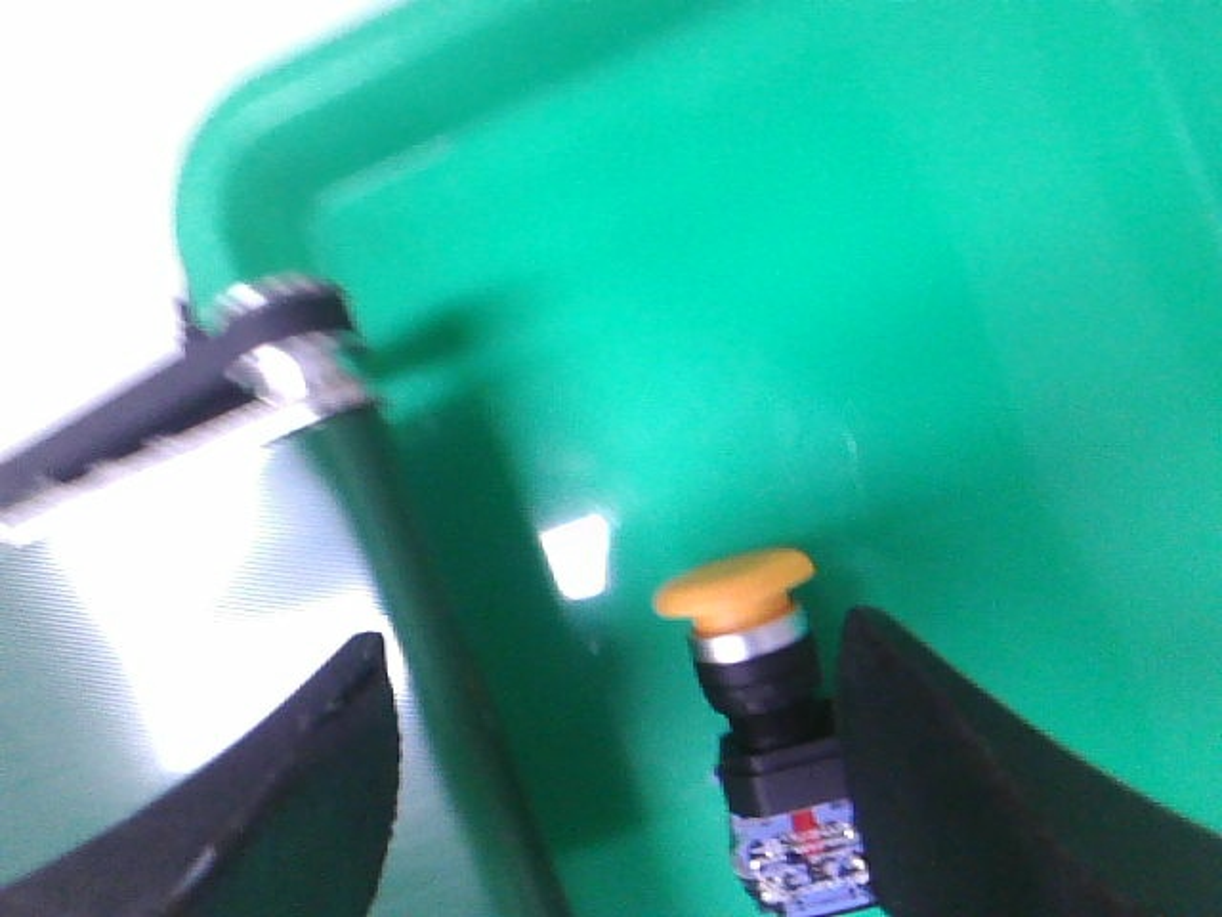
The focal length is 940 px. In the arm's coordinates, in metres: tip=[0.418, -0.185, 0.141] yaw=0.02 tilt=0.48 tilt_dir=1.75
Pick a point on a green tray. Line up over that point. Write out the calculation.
Green tray: pixel (846, 281)
Spot straight below the gripper: (667, 614)
Offset right in the picture ≈ 0.048 m
Offset up in the picture ≈ 0.082 m
Picture right, in the arm's axes = (cos(yaw), sin(yaw)) = (cos(0.02), sin(0.02)) = (1.000, 0.020)
Picture up, in the arm's axes = (-sin(yaw), cos(yaw)) = (-0.020, 1.000)
Move = offset right · picture right + offset up · picture up = 0.048 · (1.000, 0.020) + 0.082 · (-0.020, 1.000) = (0.046, 0.083) m
Goal = tip + move = (0.418, -0.185) + (0.046, 0.083) = (0.464, -0.102) m
Distance to move = √(0.046² + 0.083²) = 0.095 m
Lined up to begin with (within 0.02 m)? 0.095 ≥ 0.02, so no
